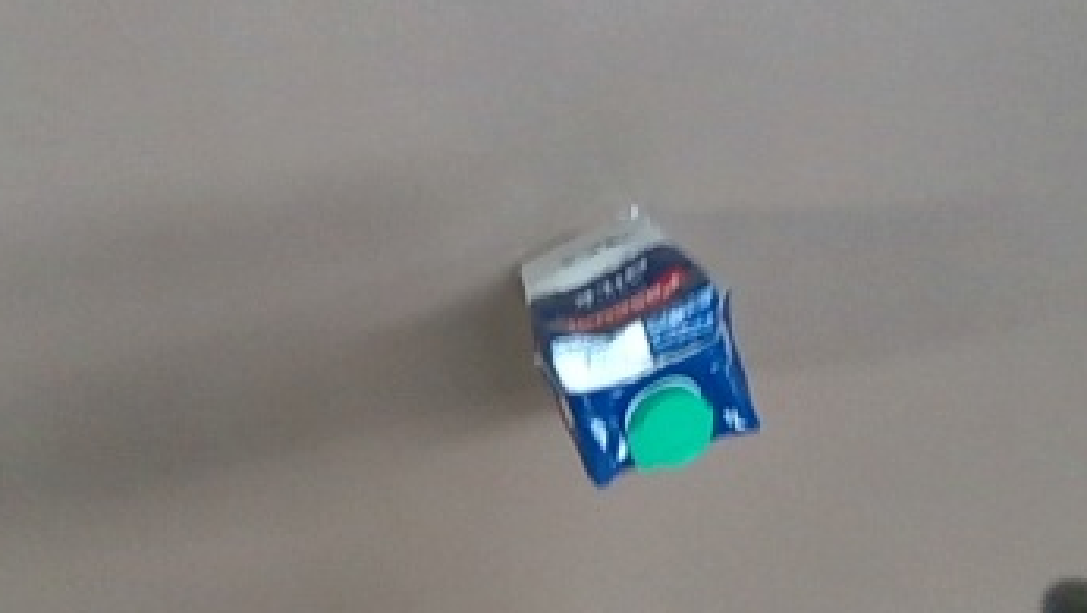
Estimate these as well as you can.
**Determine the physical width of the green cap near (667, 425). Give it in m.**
About 0.032 m across.

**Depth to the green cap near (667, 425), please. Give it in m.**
About 0.457 m.

